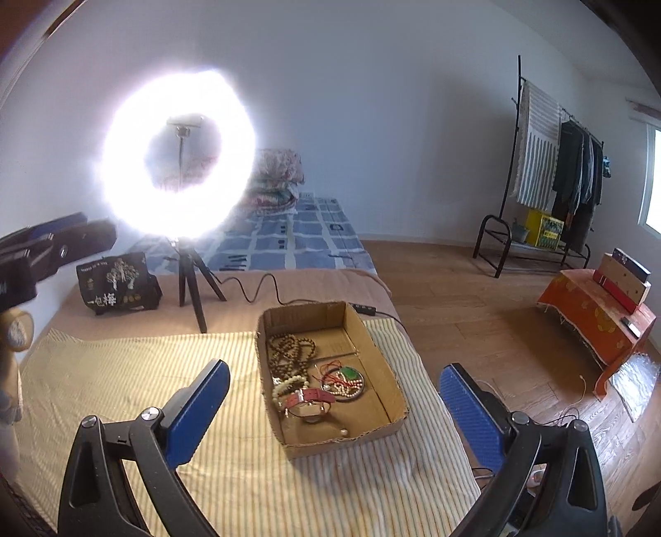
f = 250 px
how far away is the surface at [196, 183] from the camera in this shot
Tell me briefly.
The camera sees the surface at [196, 183] at a depth of 37.2 cm.
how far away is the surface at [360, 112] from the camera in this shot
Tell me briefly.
The camera sees the surface at [360, 112] at a depth of 137.4 cm.
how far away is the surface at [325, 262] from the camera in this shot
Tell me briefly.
The camera sees the surface at [325, 262] at a depth of 79.0 cm.
